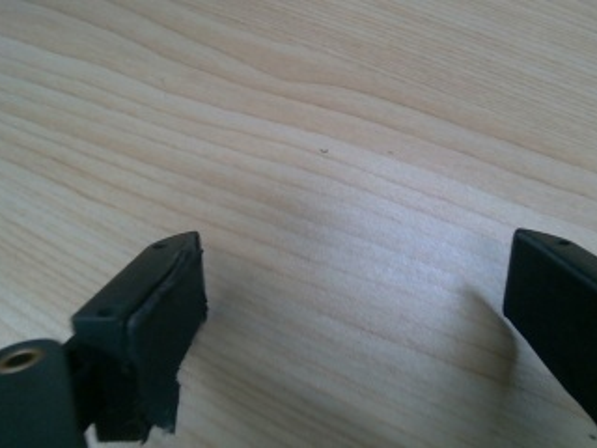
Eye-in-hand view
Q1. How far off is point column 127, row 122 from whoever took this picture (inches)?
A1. about 5.3in

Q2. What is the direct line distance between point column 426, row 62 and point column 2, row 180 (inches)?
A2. about 5.7in

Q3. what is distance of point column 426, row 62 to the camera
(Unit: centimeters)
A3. about 14.5cm

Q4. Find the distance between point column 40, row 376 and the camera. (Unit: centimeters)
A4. about 5.4cm

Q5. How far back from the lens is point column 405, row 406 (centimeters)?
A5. about 9.4cm

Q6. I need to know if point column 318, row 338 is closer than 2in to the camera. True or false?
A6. false

